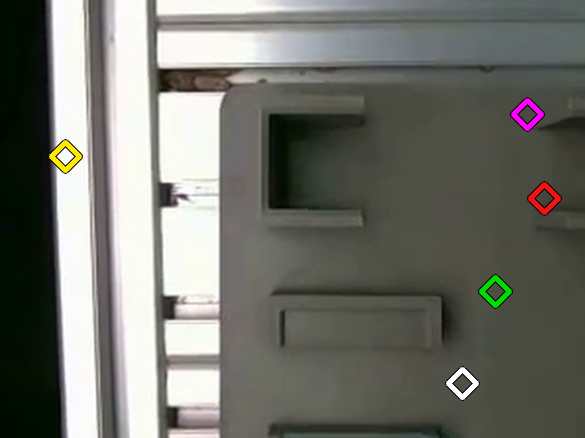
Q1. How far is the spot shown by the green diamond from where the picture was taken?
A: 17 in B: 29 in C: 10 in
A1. C

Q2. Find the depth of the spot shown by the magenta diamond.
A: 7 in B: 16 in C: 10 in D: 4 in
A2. C

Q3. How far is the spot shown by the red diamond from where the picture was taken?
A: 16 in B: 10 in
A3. B

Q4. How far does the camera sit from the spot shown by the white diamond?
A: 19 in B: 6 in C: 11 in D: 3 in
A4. C

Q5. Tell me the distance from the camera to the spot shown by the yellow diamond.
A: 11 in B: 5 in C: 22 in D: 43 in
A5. A

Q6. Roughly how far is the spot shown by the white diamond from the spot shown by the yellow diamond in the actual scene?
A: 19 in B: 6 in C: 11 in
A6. B

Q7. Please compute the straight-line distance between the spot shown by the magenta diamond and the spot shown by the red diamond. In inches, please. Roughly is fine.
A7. 1 in.

